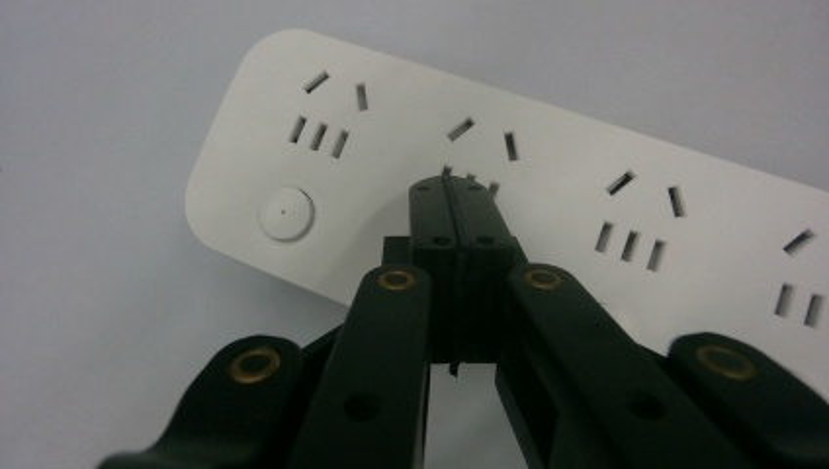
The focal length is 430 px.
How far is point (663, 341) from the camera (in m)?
0.10
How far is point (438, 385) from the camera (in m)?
0.13
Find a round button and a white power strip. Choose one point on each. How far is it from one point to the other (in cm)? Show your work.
Round button: pixel (286, 212), depth ≈ 11.2 cm
White power strip: pixel (546, 176), depth ≈ 10.8 cm
Difference across the image ≈ 6.8 cm
Depth difference = 11.2 − 10.8 = 0.4 cm
Distance = √(difference across the image² + depth difference²) = √(6.8² + 0.4²) = 6.8 cm
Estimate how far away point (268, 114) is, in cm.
11.8
